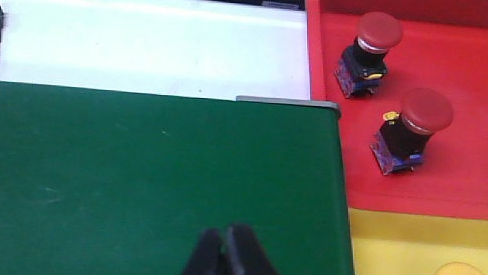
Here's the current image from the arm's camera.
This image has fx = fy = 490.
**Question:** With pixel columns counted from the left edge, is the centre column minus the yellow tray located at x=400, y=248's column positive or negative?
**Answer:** Negative.

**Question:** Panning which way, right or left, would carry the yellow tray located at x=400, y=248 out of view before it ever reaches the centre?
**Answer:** Left.

